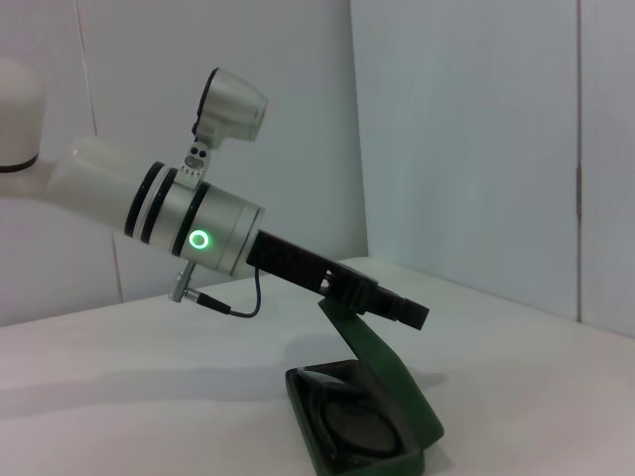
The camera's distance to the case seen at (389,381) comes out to 423 mm.
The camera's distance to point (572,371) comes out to 538 mm.
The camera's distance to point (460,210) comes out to 762 mm.
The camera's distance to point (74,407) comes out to 530 mm.
